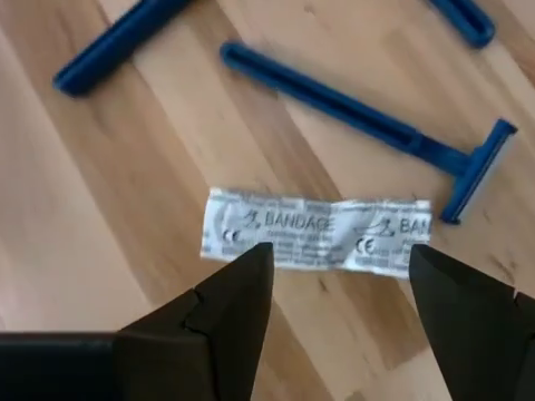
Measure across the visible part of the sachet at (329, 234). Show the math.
True size ≈ 8.7 cm
Edge pixels: (203, 227), (429, 240)
Size in pixels = √((429 − 203)² + (240 − 227)²) = 226 px
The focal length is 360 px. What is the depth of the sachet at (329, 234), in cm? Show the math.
Distance from the camera = focal length × true size ÷ size in pixels = 360 × 8.7 ÷ 226 = 13.9 cm
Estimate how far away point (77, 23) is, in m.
0.154
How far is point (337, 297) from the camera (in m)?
0.139
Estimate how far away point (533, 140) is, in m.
0.143
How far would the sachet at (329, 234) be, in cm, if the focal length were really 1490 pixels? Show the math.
Distance from the camera = focal length × true size ÷ size in pixels = 1490 × 8.7 ÷ 226 = 57.4 cm
